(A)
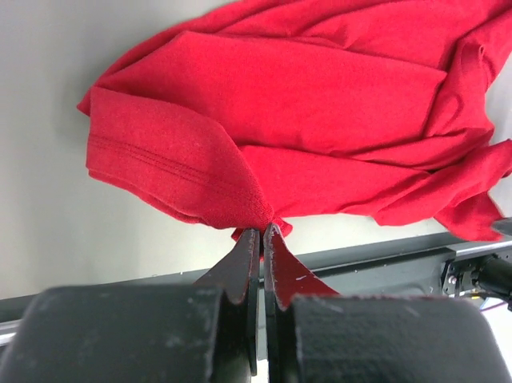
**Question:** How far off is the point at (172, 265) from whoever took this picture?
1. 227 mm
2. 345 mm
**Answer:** 2

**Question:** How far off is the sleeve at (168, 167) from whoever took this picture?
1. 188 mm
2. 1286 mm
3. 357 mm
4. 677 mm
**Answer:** 1

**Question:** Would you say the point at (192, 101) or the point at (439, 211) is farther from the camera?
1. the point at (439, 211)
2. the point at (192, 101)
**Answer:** 1

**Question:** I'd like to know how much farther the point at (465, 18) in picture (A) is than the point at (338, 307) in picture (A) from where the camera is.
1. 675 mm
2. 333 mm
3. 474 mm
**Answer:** 2

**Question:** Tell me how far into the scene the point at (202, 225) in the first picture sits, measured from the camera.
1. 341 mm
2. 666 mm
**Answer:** 1

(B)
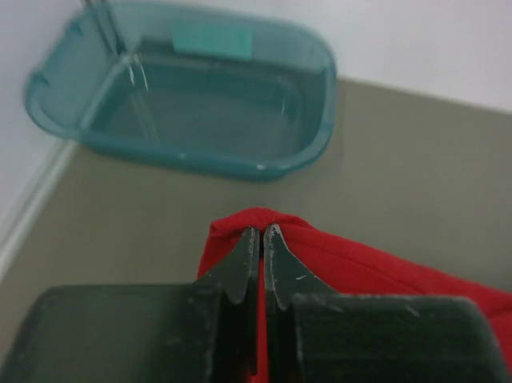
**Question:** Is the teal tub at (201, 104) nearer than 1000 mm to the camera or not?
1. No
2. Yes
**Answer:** 2

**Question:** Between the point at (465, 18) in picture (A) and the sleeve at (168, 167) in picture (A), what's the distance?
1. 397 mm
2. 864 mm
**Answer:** 1

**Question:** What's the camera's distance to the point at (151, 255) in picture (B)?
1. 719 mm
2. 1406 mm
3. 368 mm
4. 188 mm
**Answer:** 3

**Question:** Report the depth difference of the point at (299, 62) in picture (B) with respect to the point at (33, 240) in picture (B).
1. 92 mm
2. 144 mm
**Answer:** 1

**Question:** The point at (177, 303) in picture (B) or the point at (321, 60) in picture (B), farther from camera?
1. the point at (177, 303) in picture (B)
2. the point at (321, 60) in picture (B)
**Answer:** 2

